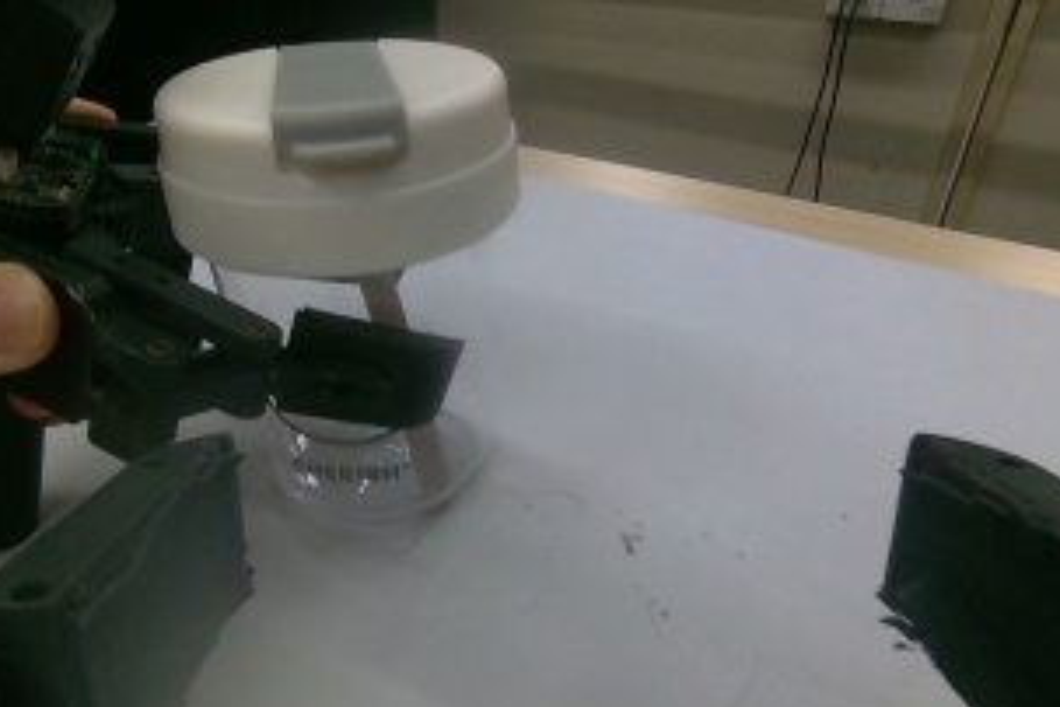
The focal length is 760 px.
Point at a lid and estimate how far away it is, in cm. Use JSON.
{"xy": [341, 162], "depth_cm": 14.2}
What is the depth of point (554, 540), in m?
0.212
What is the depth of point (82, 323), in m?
0.134
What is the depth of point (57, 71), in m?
0.140
